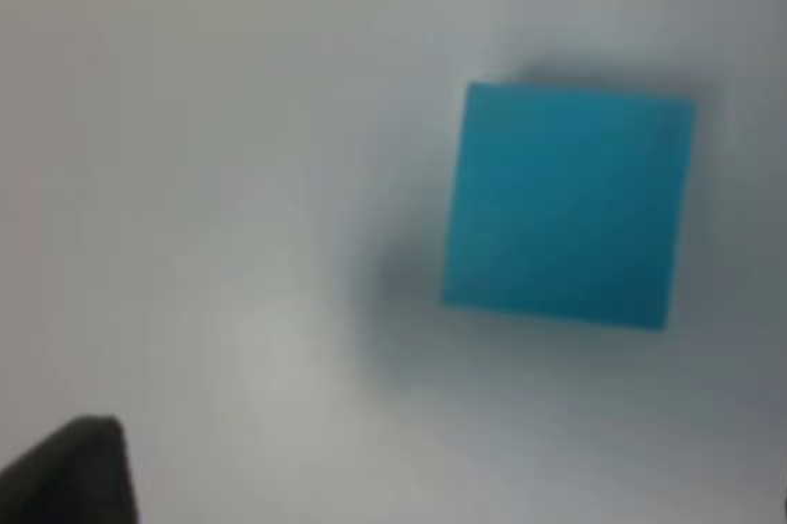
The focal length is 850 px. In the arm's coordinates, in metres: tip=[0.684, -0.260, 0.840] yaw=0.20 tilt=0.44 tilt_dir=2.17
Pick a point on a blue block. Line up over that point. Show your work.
Blue block: pixel (572, 176)
Going straight down, the gripper lands at: (483, 366)
Gap right in the picture ≈ 0.019 m
Gap up in the picture ≈ 0.040 m
Picture right, in the arm's axes = (cos(yaw), sin(yaw)) = (cos(0.20), sin(0.20)) = (0.980, 0.199)
Picture up, in the arm's axes = (-sin(yaw), cos(yaw)) = (-0.199, 0.980)
Move = gap right × picture right + gap up × picture up = 0.019 × (0.980, 0.199) + 0.040 × (-0.199, 0.980) = (0.011, 0.043) m
New position = tip + move = (0.684, -0.260) + (0.011, 0.043) = (0.695, -0.217) m
Length of the move = √(0.011² + 0.043²) = 0.044 m
Lined up before the move (within 0.02 m)? 0.044 ≥ 0.02, so no
